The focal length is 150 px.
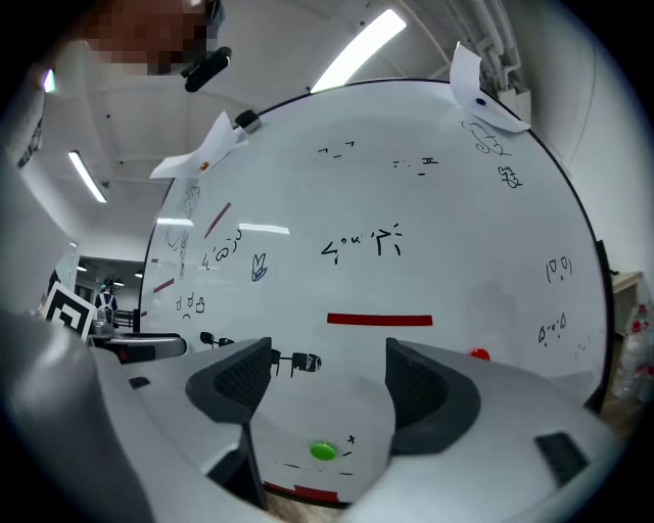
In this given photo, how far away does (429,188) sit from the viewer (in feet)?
0.534

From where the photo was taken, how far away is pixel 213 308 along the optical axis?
197 millimetres

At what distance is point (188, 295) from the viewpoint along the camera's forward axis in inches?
8.65

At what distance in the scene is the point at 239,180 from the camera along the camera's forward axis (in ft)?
0.853

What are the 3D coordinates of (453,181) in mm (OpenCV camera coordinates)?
(168, -109, 157)

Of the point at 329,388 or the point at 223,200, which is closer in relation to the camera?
the point at 329,388

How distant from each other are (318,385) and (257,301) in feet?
0.396

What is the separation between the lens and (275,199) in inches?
8.56

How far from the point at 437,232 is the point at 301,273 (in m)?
0.161

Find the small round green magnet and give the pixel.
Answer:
(323, 449)

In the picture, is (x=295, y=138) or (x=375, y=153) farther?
(x=295, y=138)

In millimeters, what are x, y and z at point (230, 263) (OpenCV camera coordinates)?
(-143, 0, 209)

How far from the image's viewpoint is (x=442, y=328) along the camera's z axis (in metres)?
0.124

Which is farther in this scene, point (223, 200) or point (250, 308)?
point (223, 200)

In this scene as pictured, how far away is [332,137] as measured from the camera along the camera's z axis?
22.8 centimetres

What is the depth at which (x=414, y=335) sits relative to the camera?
13.0cm

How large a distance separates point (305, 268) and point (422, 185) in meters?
0.181

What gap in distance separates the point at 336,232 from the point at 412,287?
102 mm
